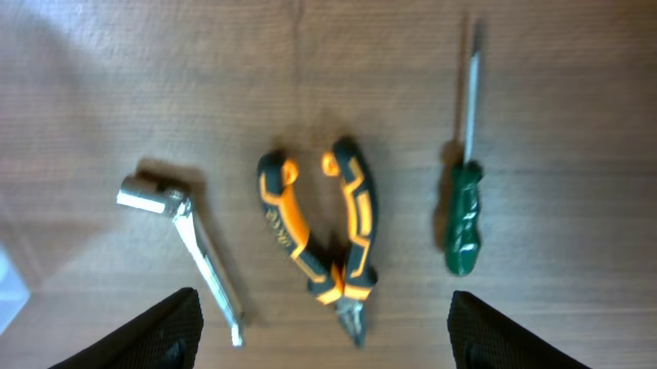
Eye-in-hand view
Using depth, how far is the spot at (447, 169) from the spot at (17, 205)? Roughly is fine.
24 cm.

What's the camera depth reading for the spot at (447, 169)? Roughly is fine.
18 cm.

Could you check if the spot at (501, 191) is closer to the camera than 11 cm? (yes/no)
No.

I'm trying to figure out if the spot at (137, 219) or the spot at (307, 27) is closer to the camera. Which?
The spot at (307, 27).

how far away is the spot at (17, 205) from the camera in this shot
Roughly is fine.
18 cm.

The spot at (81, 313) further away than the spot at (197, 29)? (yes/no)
Yes.

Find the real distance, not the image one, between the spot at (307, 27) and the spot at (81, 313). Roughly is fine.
25 cm.

